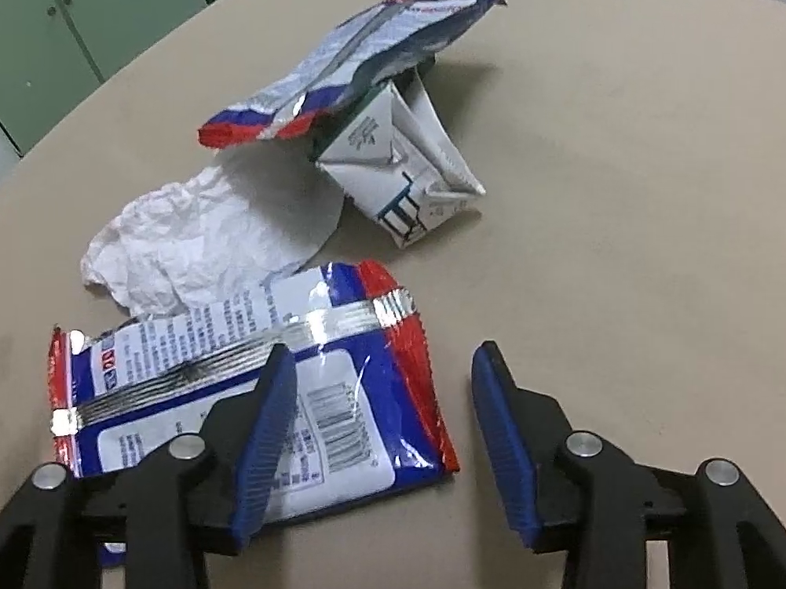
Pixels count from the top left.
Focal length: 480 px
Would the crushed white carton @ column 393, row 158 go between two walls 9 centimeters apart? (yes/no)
Yes.

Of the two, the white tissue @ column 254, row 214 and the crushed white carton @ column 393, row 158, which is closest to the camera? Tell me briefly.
That would be the crushed white carton.

